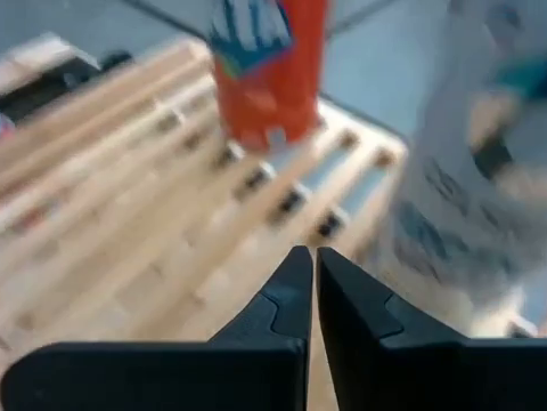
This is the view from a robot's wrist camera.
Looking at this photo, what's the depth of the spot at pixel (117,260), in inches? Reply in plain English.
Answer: In camera coordinates, the spot at pixel (117,260) has a depth of 7.8 in.
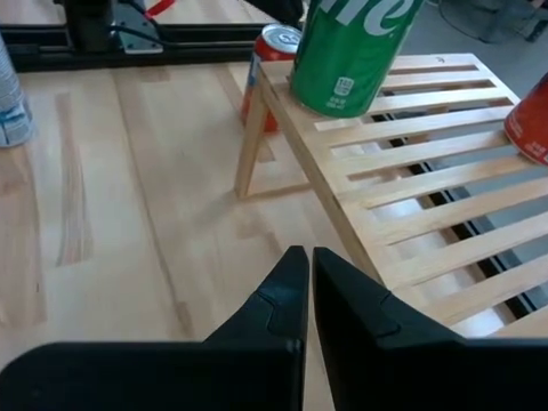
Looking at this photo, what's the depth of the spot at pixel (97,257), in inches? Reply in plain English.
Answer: In camera coordinates, the spot at pixel (97,257) has a depth of 13.9 in.
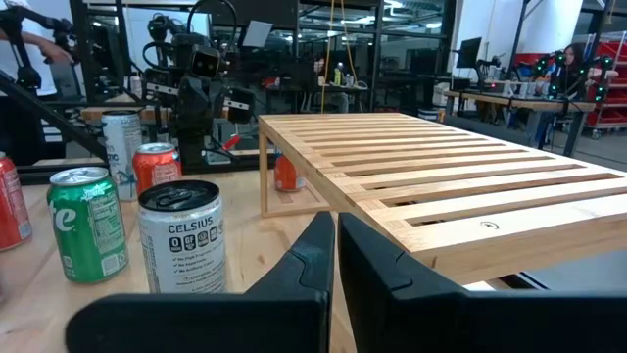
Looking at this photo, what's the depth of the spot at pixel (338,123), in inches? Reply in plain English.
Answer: In camera coordinates, the spot at pixel (338,123) has a depth of 17.4 in.
